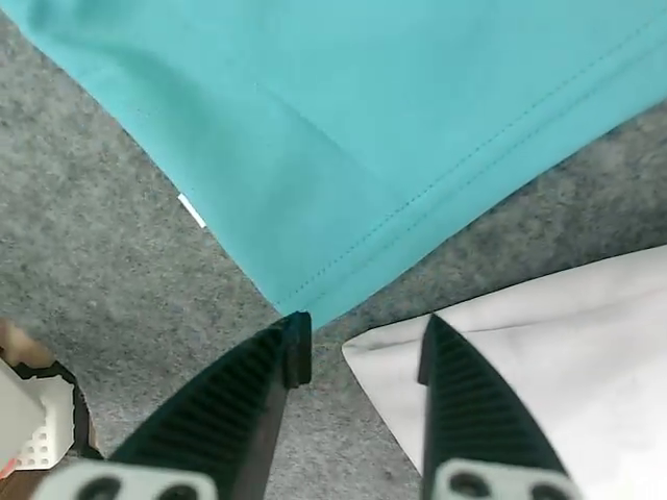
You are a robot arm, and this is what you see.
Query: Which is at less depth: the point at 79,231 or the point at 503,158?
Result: The point at 503,158 is closer.
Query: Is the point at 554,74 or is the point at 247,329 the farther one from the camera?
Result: Probably the point at 247,329.
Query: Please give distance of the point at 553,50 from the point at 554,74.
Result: My estimate is 0.007 m.
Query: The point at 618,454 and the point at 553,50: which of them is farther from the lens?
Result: The farther one is the point at 618,454.
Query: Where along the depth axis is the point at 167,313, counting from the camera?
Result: I'd estimate 0.212 m.
